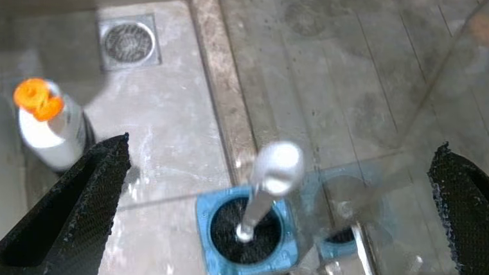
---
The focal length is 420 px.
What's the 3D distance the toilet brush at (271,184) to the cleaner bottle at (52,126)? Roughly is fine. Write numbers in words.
twenty-eight centimetres
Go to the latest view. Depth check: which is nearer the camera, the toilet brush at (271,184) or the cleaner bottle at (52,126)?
the toilet brush
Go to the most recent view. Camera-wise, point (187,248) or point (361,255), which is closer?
point (361,255)
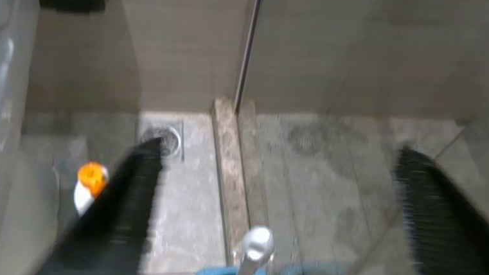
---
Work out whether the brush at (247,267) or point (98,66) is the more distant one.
point (98,66)
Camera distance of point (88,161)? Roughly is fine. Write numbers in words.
eighty-three centimetres
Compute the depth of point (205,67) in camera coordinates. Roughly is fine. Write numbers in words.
eighty-two centimetres
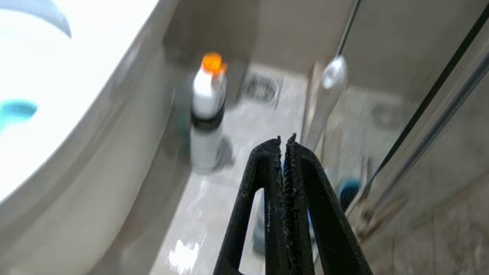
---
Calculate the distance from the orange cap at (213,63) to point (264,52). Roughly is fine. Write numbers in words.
thirty-nine centimetres
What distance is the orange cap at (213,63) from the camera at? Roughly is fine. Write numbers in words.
sixty-eight centimetres
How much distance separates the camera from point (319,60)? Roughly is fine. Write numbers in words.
one hundred four centimetres
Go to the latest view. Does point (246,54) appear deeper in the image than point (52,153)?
yes
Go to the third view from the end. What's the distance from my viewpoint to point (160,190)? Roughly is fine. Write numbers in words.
sixty-three centimetres
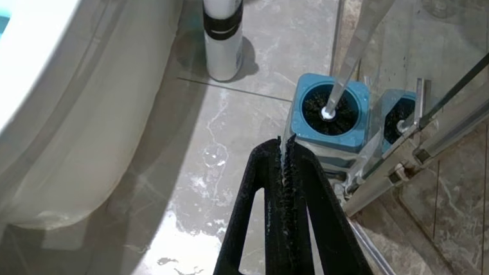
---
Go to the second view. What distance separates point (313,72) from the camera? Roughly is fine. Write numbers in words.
eighty-four centimetres
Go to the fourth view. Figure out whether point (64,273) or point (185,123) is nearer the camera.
point (64,273)
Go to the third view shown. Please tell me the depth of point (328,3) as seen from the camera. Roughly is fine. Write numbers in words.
ninety-two centimetres
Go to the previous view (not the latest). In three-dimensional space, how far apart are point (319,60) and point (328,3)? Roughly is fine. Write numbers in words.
sixteen centimetres
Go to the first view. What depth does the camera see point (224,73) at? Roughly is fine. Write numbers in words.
sixty-seven centimetres
